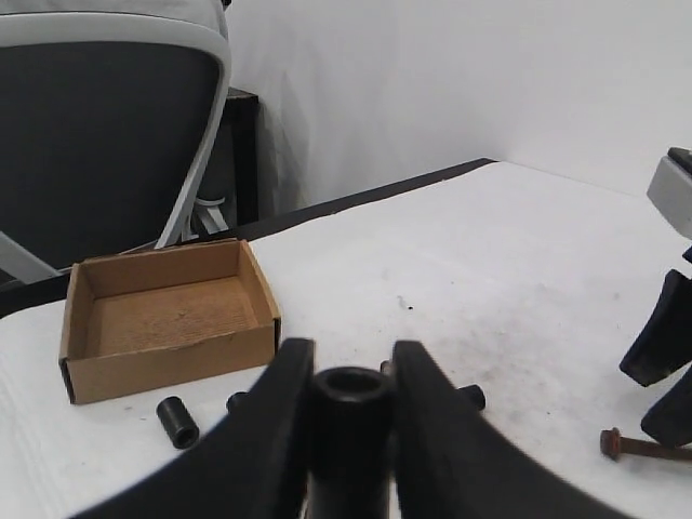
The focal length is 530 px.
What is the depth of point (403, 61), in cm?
107.1
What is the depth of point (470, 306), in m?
0.51
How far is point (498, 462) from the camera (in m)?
0.07
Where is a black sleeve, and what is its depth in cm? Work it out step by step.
Position in the image: (350, 423)
Endpoints: (310, 442), (390, 443)
Span in the image = √((390 - 310)² + (443 - 442)²) = 80 px
Actual span ≈ 1.6 cm
Depth = focal length × actual span / span in the image = 530 × 1.6 / 80 = 10.6 cm
